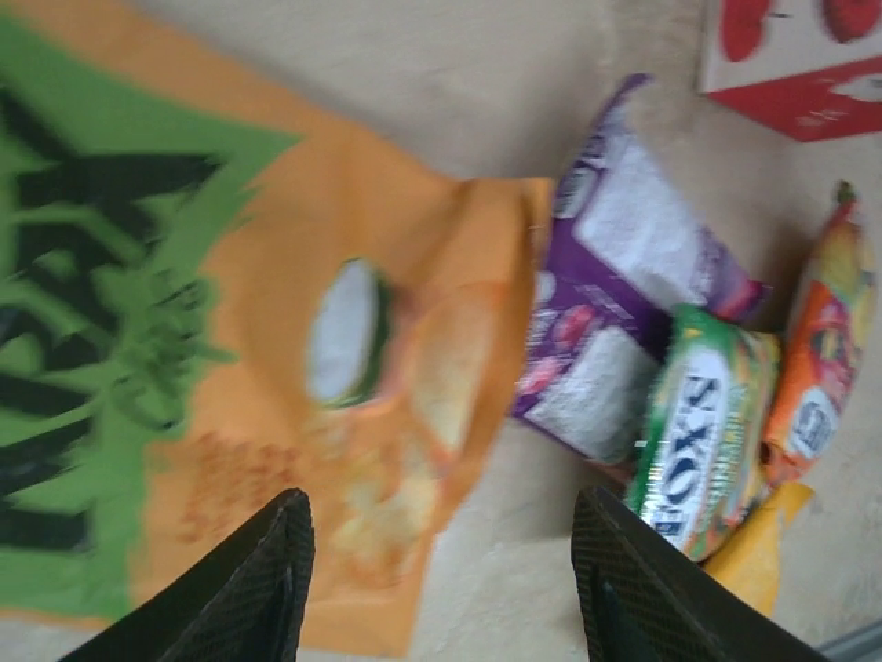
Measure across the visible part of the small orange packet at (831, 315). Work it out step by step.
Actual size ≈ 14.8 cm
Endpoints: (787, 478), (859, 215)
Size in the image = √((859 − 787)² + (478 − 215)²) = 273 px
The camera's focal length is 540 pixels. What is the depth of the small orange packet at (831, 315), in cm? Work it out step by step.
Depth = focal length × actual size ÷ size in the image = 540 × 14.8 ÷ 273 = 29.3 cm
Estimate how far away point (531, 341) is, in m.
0.200
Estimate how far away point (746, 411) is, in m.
0.250
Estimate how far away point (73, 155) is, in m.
0.119
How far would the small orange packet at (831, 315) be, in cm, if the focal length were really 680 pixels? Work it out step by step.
Depth = focal length × actual size ÷ size in the image = 680 × 14.8 ÷ 273 = 36.9 cm
